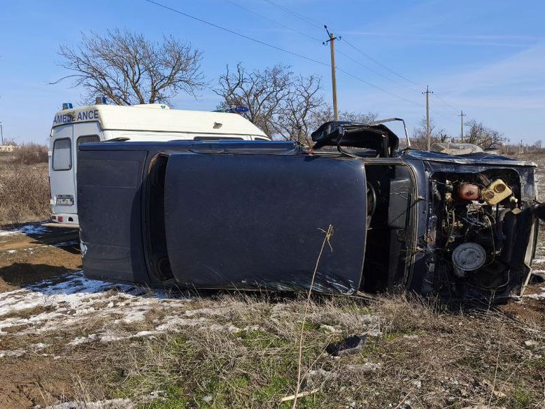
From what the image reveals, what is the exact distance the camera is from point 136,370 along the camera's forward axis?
322 cm

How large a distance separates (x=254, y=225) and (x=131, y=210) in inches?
53.6

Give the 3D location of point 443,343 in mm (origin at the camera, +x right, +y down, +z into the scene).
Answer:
(1351, 1093, 3547)

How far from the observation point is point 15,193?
1288 centimetres

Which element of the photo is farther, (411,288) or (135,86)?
(135,86)

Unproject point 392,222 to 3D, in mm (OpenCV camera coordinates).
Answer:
(1138, 172, 4281)

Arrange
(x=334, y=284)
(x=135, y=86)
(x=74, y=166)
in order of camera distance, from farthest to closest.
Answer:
(x=135, y=86) → (x=74, y=166) → (x=334, y=284)

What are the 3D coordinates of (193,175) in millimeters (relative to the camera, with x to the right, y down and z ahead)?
(-750, -276, 4289)

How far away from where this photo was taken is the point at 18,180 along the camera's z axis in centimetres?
1296

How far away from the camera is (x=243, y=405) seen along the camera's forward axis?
277 cm

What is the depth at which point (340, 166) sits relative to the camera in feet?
13.4

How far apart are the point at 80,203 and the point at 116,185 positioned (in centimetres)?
47

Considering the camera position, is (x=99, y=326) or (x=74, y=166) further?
(x=74, y=166)

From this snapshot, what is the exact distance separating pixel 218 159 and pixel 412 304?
2263 mm

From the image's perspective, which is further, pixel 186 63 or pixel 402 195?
pixel 186 63

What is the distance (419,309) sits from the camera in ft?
13.3

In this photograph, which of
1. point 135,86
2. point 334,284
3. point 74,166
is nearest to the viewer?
point 334,284

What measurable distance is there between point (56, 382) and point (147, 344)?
69 cm

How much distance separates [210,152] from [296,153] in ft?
2.83

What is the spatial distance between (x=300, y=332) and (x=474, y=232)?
2.06 metres

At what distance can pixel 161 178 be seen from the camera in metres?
4.83

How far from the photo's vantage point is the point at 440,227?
4.41 metres

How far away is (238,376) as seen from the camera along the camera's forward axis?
3109 mm
